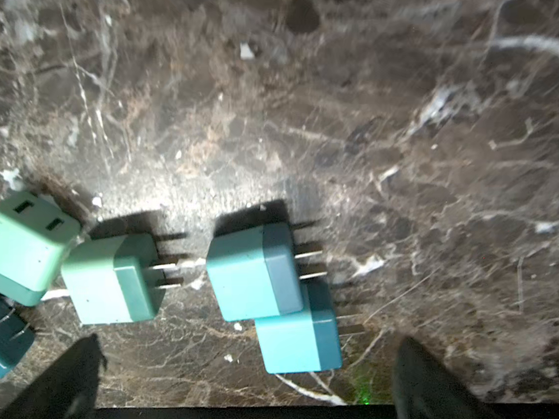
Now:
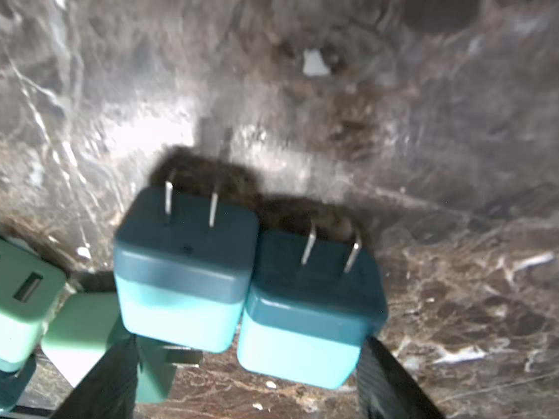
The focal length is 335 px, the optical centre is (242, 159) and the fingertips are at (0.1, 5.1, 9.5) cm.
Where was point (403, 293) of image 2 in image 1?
[319, 210]
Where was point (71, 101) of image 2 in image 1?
[106, 80]
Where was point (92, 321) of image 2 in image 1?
[102, 247]
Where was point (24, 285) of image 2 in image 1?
[52, 223]
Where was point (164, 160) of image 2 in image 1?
[161, 117]
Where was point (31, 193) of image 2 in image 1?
[66, 152]
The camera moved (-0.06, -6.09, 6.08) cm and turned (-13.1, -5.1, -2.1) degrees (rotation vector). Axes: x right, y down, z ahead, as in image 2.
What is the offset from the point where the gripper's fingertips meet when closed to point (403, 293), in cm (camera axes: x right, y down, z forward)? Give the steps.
Match in image 1: (319, 210)
Lens distortion: small
Corrected for the turn = (319, 210) rotated by (13.1, 5.1, 2.1) degrees = (350, 137)
Parallax in y = 137 - 293 = -156 px
Pixels from centre = 137 - 159 = -22 px
Depth = (focal length × move down - pixels from centre × move ahead) / parallax = (335 × (-6.09) - (-22) × 6.08) / (-156) = (-2040.15 - (-133.76)) / (-156) = -1906.39 / (-156) = 12.2 cm
Right of the camera ≈ 5.9 cm
Down from the camera ≈ 4.5 cm
From the fingertips = (right, down, depth) - fingertips = (5.9, 4.5, 12.2) - (0.1, 5.1, 9.5) = (5.8, -0.6, 2.7) cm
Between the fingers? no
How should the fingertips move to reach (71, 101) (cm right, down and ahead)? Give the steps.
Match in image 1: (106, 80)
Lens distortion: small
Corrected for the turn = (106, 80) rotated by (13.1, 5.1, 2.1) degrees = (134, -8)
Parallax in y = -8 - 101 = -109 px
Pixels from centre = -8 - 159 = -167 px
Depth = (focal length × move down - pixels from centre × move ahead) / parallax = (335 × (-6.09) - (-167) × 6.08) / (-109) = (-2040.15 - (-1015.36)) / (-109) = -1024.79 / (-109) = 9.4 cm
Right of the camera = (x - centre x) × depth / focal length = (71 - 242) × 9.4 / 335 = -4.8 cm
Down from the camera = (y - centre y) × depth / focal length = (101 - 159) × 9.4 / 335 = -1.6 cm
From the fingertips = (right, down, depth) - fingertips = (-4.8, -1.6, 9.4) - (0.1, 5.1, 9.5) = (-4.9, -6.7, -0.1) cm
Between the fingers? no
